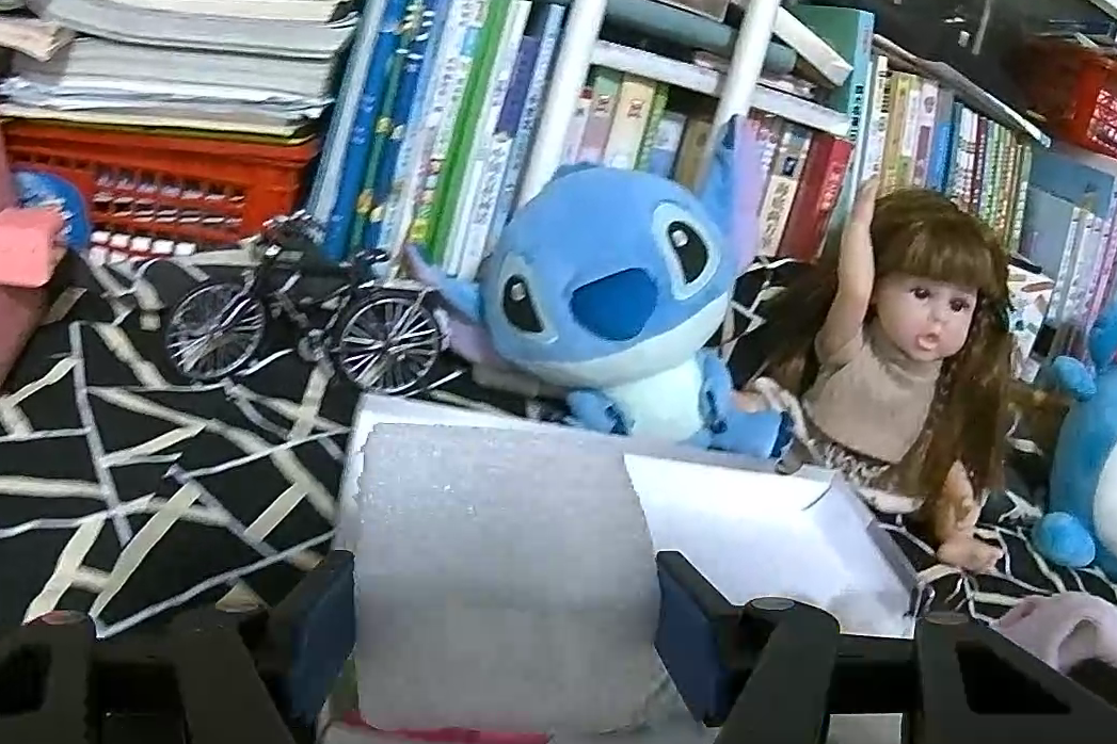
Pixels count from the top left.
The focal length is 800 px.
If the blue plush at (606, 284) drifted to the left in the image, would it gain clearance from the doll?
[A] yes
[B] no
[A]
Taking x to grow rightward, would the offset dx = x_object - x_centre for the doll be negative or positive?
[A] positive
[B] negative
[A]
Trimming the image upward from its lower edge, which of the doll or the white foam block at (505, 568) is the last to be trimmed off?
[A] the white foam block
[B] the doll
[B]
